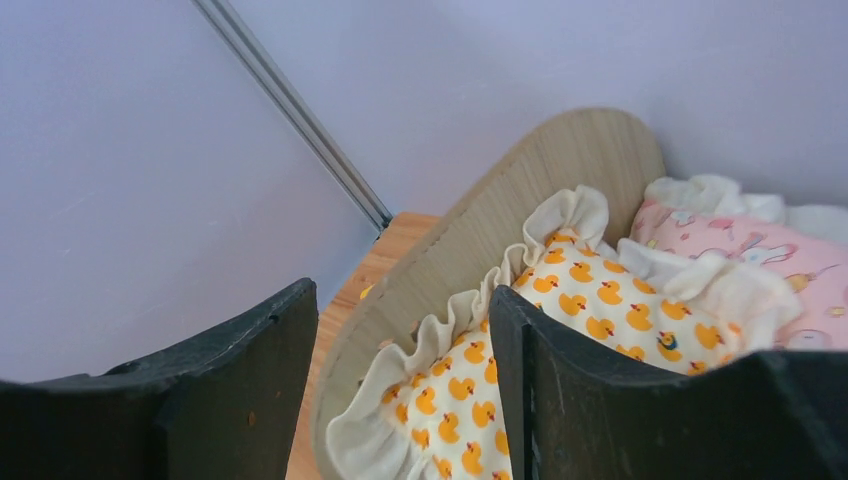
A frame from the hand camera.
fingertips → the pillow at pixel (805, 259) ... 23.5 cm
